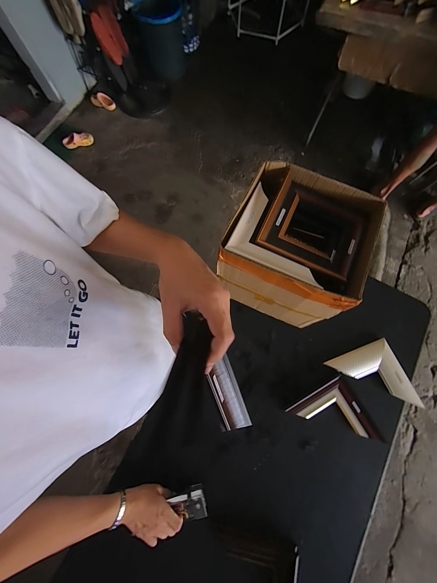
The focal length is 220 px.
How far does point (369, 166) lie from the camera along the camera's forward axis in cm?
182.5

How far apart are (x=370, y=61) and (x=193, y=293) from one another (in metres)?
1.682

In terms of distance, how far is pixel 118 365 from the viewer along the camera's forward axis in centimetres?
33.0

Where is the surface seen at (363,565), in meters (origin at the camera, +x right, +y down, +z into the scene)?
(0.682, 1.288, 1.054)

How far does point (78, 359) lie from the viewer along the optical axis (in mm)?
253

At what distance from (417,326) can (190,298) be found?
71.8cm

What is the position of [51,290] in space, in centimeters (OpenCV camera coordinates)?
(-16.1, -0.1, 21.6)

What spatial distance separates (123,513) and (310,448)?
456 millimetres

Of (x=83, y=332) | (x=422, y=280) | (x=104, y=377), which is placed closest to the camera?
(x=83, y=332)

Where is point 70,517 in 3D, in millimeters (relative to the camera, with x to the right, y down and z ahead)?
(-265, 403, 400)

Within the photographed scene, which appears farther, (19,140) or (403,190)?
(403,190)

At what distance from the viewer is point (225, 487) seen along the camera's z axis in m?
0.543

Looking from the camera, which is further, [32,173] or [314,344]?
[314,344]

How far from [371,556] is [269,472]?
3.657 feet

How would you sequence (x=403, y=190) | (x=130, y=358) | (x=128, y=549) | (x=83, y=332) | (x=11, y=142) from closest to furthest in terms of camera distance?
(x=11, y=142)
(x=83, y=332)
(x=130, y=358)
(x=128, y=549)
(x=403, y=190)

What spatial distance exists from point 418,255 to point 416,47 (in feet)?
3.661

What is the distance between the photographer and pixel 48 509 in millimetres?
390

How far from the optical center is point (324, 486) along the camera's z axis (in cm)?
56.1

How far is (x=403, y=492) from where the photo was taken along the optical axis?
1151mm

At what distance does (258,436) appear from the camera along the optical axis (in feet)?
1.917

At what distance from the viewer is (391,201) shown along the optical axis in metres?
1.771

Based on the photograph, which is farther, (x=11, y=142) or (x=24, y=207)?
(x=24, y=207)

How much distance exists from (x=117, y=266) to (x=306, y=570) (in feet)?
2.725
